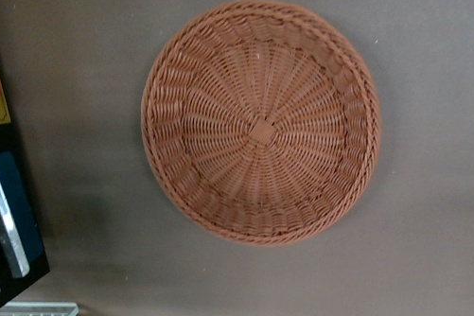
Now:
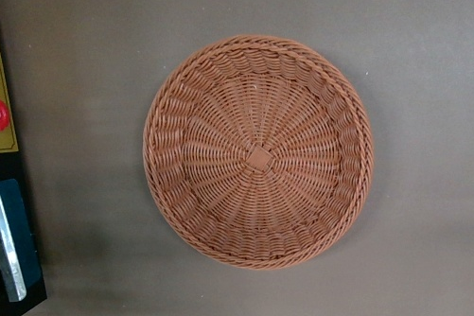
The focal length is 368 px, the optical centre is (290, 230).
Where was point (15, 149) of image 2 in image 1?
[7, 120]
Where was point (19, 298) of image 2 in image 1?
[22, 274]
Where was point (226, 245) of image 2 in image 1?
[228, 221]
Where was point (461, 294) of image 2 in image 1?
[462, 270]
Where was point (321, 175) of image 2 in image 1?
[325, 150]
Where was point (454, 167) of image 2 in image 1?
[463, 143]
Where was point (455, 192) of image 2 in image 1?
[462, 169]
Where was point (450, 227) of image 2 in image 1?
[455, 204]
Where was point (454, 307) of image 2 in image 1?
[455, 282]
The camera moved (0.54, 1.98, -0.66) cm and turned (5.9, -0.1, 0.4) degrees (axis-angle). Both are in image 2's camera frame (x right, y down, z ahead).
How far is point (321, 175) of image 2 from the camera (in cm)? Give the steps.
In image 1: (325, 150)
Lens distortion: small
Without the rotation = (325, 150) rotated by (-5.9, 0.1, -0.4) degrees = (325, 189)
Shift in y = 189 - 175 = 14 px
Pixels from centre = 189 - 230 = -41 px
Depth = (focal length * move down - pixels from centre * move ahead) / shift = (368 * 1.98 - (-41) * (-0.66)) / 14 = (728.64 - 27.06) / 14 = 701.58 / 14 = 50.1 cm
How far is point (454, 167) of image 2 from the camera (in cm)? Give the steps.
In image 1: (463, 143)
Lens distortion: small
Without the rotation = (463, 143) rotated by (-5.9, 0.1, -0.4) degrees = (460, 181)
Shift in y = 181 - 167 = 14 px
Pixels from centre = 181 - 230 = -49 px
Depth = (focal length * move down - pixels from centre * move ahead) / shift = (368 * 1.98 - (-49) * (-0.66)) / 14 = (728.64 - 32.34) / 14 = 696.3 / 14 = 49.7 cm
